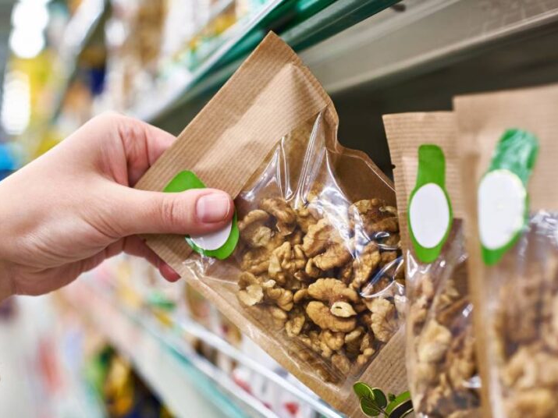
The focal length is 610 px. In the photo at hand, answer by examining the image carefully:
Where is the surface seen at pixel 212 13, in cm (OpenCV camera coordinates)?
(-13, -38, 118)

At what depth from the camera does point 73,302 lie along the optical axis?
3.19 metres

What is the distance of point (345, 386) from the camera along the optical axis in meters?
0.59

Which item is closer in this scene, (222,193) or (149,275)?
(222,193)

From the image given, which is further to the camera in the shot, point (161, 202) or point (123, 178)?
point (123, 178)

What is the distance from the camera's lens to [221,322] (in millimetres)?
1155

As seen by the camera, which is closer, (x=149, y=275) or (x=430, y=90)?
(x=430, y=90)

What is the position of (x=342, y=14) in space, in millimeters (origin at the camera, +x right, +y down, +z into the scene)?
(64, -197, 612)

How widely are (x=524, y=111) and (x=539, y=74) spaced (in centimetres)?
37

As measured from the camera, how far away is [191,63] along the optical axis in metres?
1.15

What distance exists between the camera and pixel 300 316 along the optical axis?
595 millimetres

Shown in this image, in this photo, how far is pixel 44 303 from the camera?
14.2 feet

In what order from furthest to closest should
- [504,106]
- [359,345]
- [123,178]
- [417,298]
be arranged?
[123,178]
[359,345]
[417,298]
[504,106]

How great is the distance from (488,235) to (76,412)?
9.09 ft

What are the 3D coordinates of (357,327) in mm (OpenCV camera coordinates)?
(74, 112, 570)

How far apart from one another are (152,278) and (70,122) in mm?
1968

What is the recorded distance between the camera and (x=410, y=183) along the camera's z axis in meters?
0.49

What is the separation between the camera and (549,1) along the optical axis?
1.65ft

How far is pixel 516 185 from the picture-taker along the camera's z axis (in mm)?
365

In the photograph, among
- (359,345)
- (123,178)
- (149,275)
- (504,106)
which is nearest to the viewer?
(504,106)

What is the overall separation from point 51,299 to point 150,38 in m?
2.68

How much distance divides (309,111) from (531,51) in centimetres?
25

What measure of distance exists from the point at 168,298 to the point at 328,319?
3.35 feet
